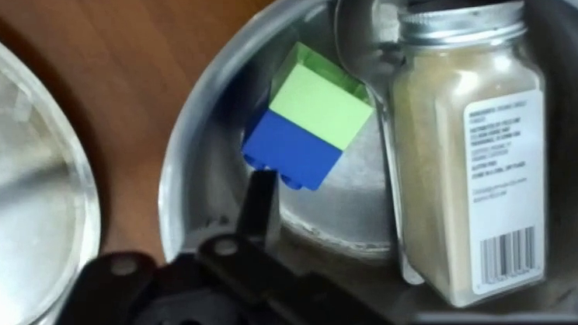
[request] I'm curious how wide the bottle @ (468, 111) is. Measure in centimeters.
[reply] Maybe 5.1 cm.
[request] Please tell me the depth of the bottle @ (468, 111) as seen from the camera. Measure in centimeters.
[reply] Approximately 18.0 cm.
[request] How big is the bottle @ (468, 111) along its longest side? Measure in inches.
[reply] Roughly 4.1 in.
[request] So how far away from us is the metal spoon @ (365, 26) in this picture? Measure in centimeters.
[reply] Estimated at 19.9 cm.
